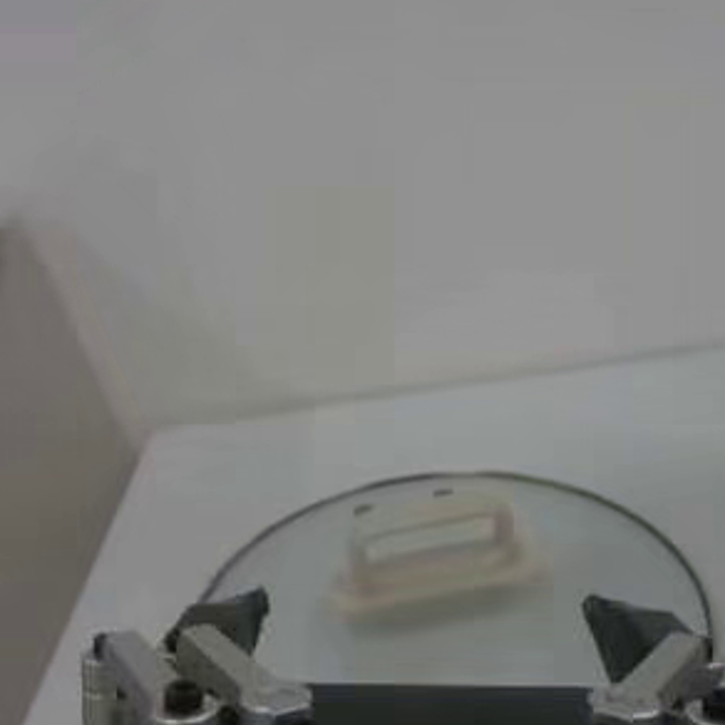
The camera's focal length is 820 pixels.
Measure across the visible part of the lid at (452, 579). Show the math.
True size ~ 28.0 cm
Edge pixels: (214, 579), (696, 579)
Size in the image = 696 - 214 = 482 px
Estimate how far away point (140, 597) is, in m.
0.50
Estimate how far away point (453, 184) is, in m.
0.64
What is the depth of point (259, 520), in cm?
55.7
